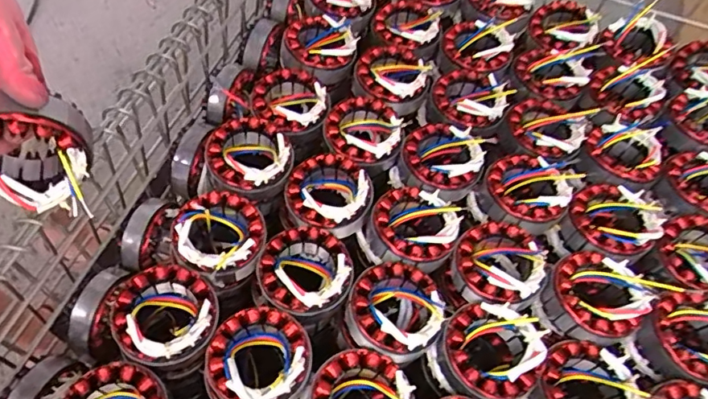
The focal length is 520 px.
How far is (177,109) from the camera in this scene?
0.593 meters

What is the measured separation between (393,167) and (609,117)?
9.66 inches

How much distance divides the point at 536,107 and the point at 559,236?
0.502ft

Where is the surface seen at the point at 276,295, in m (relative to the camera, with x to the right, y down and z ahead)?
(-0.069, 0.085, 0.452)

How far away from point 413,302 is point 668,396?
0.226m

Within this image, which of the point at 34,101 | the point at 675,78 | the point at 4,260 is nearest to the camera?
the point at 34,101

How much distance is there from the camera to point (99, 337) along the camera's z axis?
459 mm

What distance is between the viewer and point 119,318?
16.17 inches

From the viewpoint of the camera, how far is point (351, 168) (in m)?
0.530

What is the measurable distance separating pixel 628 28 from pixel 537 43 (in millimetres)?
122

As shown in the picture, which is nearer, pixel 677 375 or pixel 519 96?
pixel 677 375

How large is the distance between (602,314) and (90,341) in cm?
46.4

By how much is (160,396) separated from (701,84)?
0.666 m

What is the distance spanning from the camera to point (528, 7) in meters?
0.660

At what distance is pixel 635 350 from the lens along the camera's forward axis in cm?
49.8

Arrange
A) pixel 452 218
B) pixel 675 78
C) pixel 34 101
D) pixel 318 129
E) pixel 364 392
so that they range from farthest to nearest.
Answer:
pixel 675 78 > pixel 318 129 > pixel 452 218 > pixel 364 392 > pixel 34 101

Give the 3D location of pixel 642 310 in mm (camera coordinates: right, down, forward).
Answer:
(258, 100, 479)

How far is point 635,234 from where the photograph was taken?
51.0 cm

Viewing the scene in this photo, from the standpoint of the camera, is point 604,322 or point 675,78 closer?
point 604,322

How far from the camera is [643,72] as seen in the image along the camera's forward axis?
630 millimetres

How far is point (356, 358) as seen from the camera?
0.433 metres

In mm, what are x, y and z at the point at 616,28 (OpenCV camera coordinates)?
(337, -219, 697)

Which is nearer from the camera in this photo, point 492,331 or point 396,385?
point 396,385
